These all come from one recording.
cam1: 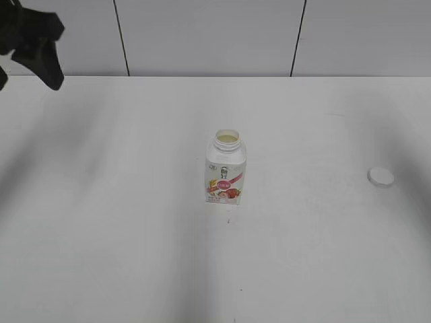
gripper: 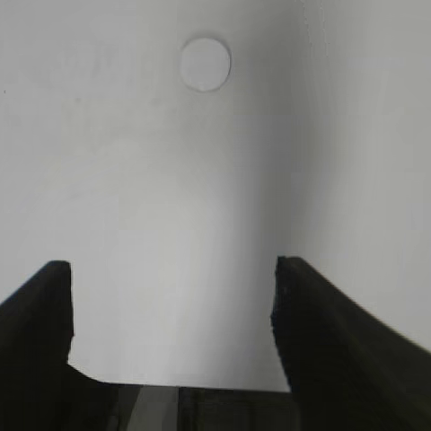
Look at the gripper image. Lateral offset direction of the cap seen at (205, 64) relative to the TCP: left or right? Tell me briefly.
It's right for the cap seen at (205, 64).
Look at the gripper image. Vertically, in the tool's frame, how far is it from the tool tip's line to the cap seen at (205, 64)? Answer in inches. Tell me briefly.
Target offset 1.1 inches up.
